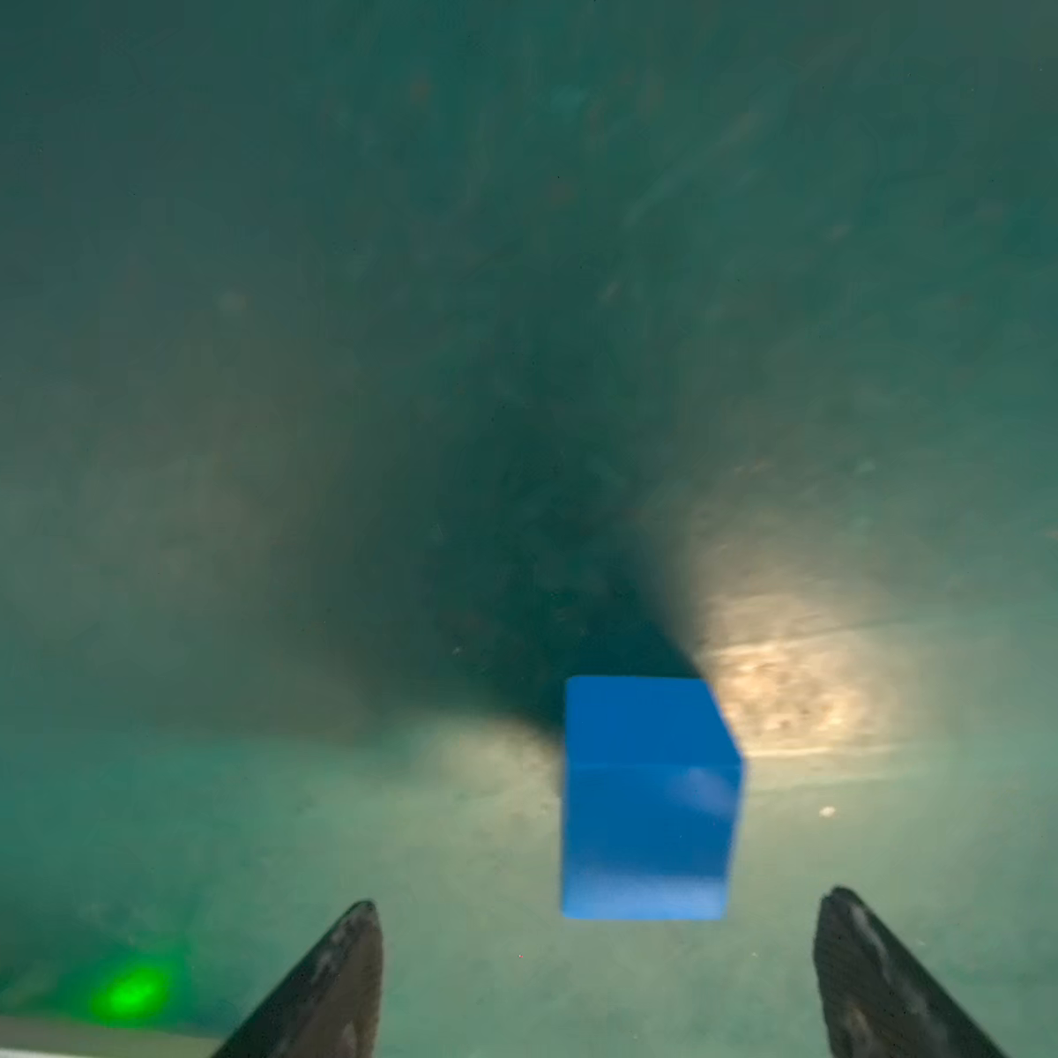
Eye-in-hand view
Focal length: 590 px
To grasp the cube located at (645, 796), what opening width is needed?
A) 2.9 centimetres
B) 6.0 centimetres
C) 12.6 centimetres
A
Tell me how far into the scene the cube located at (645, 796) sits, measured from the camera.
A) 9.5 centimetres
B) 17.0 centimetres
A
